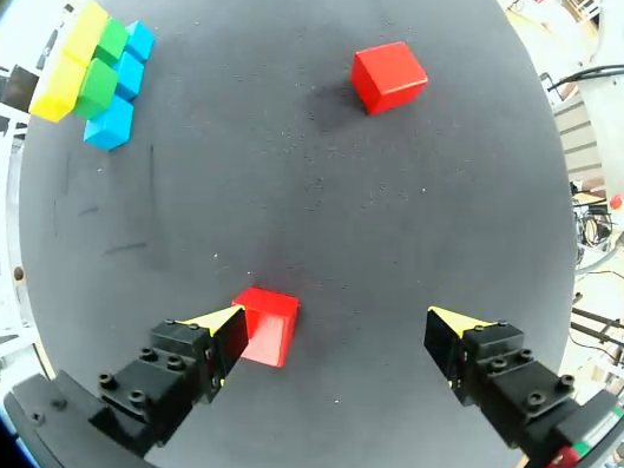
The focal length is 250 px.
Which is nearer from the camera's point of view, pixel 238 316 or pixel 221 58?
pixel 238 316

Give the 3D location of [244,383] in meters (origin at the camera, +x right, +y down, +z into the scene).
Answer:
(-0.048, 0.103, 0.144)

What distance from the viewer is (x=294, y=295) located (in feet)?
0.455

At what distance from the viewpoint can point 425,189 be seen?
13.1 centimetres

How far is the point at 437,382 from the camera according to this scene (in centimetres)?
13.6

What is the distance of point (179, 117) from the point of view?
0.454 ft

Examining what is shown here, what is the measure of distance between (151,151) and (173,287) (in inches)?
3.68

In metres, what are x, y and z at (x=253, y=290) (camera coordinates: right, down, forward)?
(-0.033, 0.032, 0.135)

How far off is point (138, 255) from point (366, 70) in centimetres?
18.4

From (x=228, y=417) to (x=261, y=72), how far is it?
24.9 cm

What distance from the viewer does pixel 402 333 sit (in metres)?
0.136

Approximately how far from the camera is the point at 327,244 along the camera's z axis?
0.136 metres

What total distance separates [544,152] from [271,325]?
0.228 m

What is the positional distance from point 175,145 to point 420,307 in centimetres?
18.6

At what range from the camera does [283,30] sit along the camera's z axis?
0.131 metres

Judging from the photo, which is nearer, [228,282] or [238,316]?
[238,316]

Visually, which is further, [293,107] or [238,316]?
[293,107]

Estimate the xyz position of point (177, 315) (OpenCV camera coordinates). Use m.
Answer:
(-0.091, 0.055, 0.144)

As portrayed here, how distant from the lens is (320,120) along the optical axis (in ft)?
0.437

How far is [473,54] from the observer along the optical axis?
0.405 feet

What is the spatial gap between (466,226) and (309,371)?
13.3 centimetres
